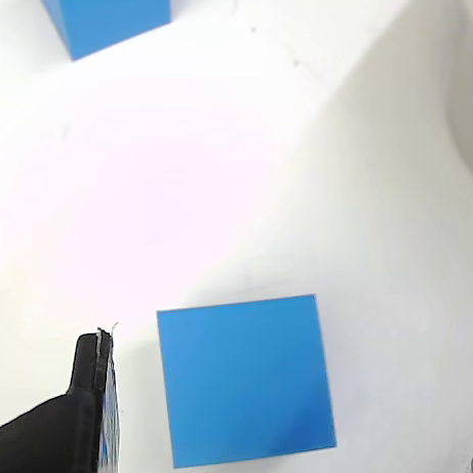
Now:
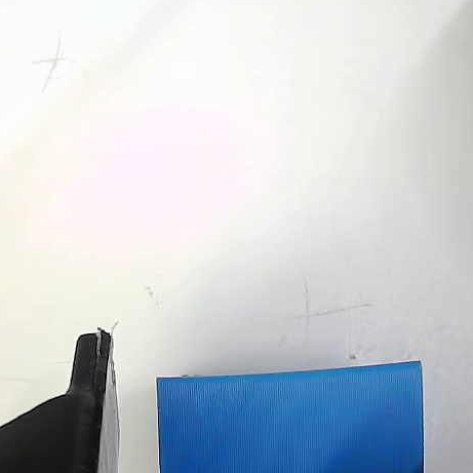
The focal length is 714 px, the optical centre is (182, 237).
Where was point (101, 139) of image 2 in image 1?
[94, 193]
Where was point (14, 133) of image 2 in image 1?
[35, 193]
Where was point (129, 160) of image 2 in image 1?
[114, 206]
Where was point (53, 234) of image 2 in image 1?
[67, 257]
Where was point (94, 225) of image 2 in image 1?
[94, 249]
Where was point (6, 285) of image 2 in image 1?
[37, 293]
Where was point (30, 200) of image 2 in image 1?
[49, 236]
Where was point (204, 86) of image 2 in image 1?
[160, 154]
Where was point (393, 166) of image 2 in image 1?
[290, 197]
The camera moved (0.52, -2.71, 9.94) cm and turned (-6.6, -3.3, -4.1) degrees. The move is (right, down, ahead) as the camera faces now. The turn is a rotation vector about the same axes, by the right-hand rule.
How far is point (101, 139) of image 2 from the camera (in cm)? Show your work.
Match in image 1: (94, 193)
Lens distortion: small
With the camera's turn undone = (94, 193) rotated by (6.6, 3.3, 4.1) degrees = (141, 105)
Disparity in x = 141 − 101 = 40 px
Pixels from centre = 141 − 182 = -41 px
Depth = (focal length × move right − pixels from centre × move ahead) ÷ disparity = (714 × 0.52 − (-41) × 9.94) ÷ 40 = (371.28 − (-407.54)) ÷ 40 = 778.82 ÷ 40 = 19.5 cm
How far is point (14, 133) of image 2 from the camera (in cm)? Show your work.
Match in image 1: (35, 193)
Lens distortion: too large to triangulate
Depth by eye ≈ 20.0 cm
